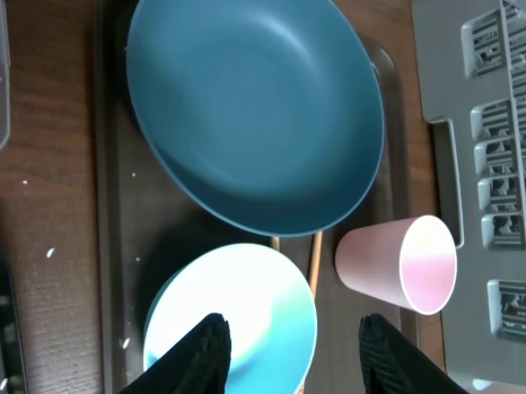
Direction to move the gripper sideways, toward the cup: right.
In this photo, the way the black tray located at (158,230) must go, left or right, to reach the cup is right.
